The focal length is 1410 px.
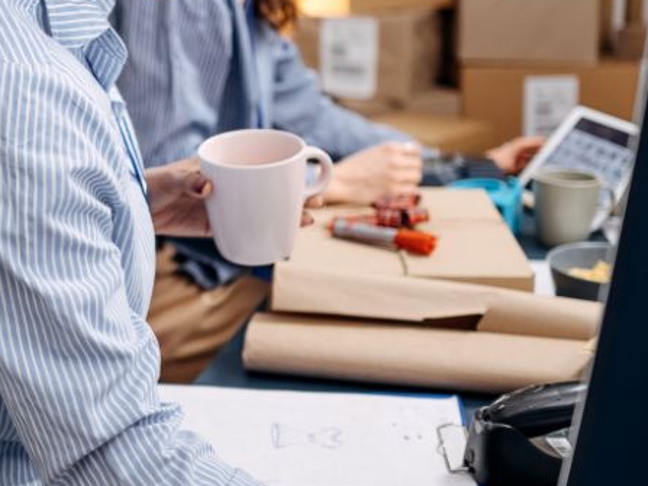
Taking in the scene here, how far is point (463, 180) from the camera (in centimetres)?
225

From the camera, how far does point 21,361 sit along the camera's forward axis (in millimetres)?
913

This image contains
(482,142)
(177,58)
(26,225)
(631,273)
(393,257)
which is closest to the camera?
(631,273)

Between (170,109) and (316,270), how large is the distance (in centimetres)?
59

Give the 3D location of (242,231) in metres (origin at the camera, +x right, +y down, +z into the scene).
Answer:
(-0.08, -0.01, 1.37)

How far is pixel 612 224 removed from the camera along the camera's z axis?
1.96m

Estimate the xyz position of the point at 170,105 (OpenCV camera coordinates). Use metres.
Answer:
(-0.22, -0.20, 2.00)

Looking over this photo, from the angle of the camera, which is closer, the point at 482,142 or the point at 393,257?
the point at 393,257

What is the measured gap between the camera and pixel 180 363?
1912 mm

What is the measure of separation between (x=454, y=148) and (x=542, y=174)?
207cm

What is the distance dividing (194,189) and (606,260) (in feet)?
1.69

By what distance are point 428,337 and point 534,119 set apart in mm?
2853

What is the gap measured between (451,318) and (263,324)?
0.64 feet

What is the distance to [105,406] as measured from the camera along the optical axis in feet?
3.02

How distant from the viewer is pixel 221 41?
210cm

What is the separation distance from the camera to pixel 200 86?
209 cm

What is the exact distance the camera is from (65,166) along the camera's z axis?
36.4 inches

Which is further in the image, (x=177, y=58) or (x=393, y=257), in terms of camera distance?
(x=177, y=58)

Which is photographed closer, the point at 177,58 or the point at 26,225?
the point at 26,225

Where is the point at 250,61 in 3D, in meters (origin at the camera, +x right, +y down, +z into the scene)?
(-0.11, -0.28, 2.18)

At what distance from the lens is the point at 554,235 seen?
1954 mm

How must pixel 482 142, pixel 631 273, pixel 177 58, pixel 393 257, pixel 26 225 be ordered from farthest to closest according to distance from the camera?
pixel 482 142 > pixel 177 58 > pixel 393 257 > pixel 26 225 > pixel 631 273

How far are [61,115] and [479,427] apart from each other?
446 mm
